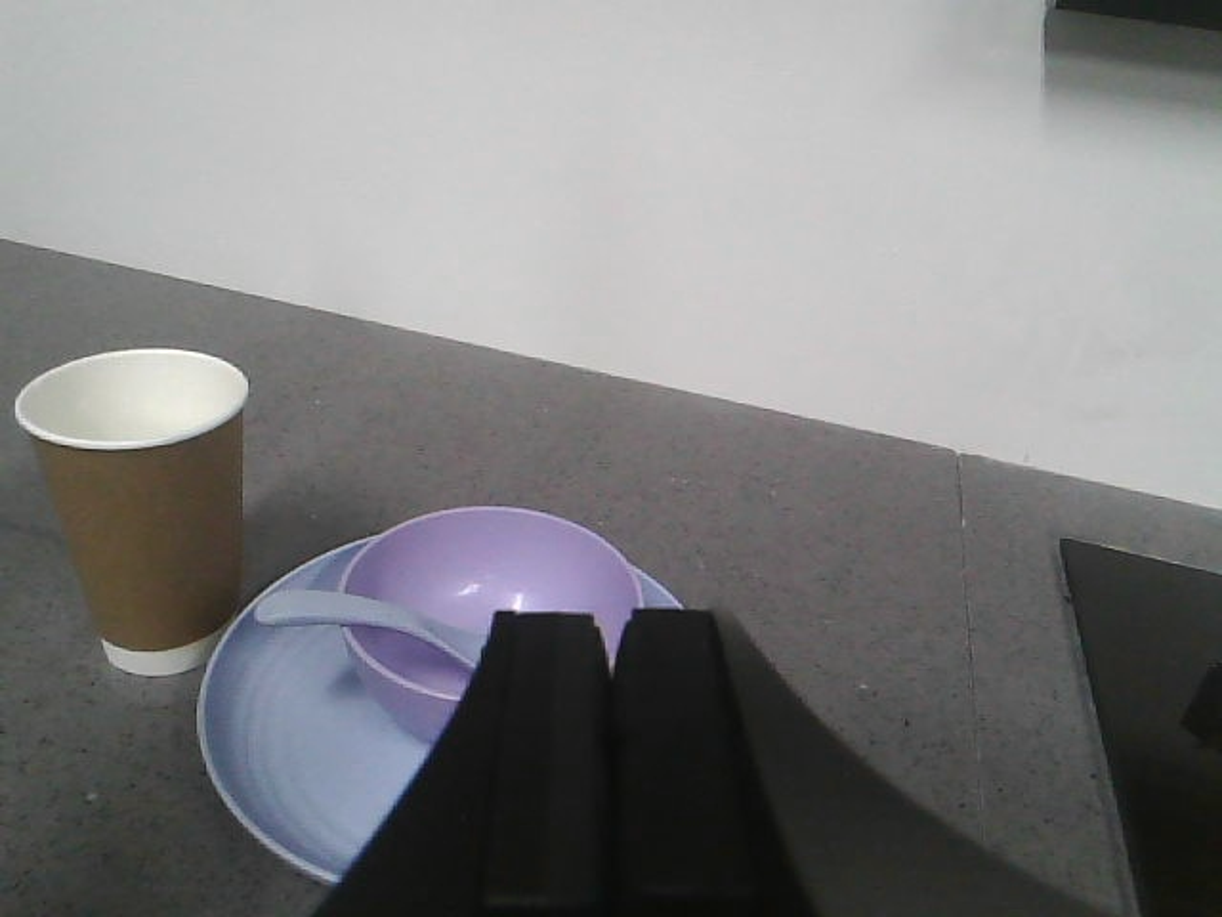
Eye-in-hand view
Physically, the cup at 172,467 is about 14.6 centimeters in length.
